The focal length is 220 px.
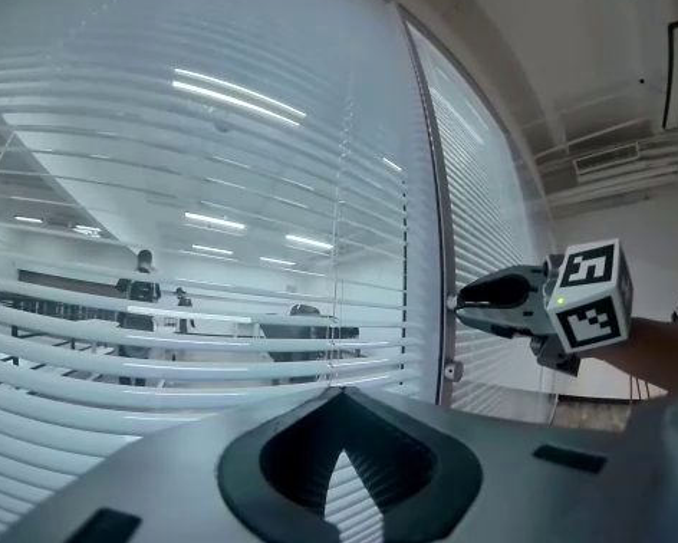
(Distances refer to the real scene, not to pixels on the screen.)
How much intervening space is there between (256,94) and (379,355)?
332 mm

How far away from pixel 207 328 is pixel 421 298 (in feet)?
0.836

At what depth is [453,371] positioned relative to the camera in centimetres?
26.8

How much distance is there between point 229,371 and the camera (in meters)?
0.156

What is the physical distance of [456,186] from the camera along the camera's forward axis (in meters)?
0.382

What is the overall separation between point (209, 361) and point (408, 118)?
1.503 ft

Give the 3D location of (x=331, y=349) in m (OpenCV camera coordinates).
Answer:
(-0.008, 0.079, 0.209)

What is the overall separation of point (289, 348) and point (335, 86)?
34.1 cm

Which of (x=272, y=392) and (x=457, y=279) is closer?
(x=272, y=392)

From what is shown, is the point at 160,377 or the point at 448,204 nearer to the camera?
the point at 160,377

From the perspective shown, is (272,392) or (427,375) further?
(427,375)

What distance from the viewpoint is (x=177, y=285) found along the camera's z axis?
149 mm

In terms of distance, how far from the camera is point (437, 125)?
382mm

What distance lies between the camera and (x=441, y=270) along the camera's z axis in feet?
1.026

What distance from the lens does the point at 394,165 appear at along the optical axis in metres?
0.295

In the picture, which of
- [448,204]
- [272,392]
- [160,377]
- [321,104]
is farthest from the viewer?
[448,204]

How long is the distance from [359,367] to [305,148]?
0.248 meters

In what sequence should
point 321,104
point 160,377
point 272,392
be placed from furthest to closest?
point 321,104 → point 272,392 → point 160,377

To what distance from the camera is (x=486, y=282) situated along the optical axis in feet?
0.833

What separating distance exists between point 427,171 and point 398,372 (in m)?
0.318

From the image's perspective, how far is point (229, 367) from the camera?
0.159 m

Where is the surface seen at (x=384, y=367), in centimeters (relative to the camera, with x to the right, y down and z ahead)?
(5.4, 11.3, 23.9)

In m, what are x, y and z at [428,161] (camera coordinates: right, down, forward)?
(0.155, -0.194, 0.344)
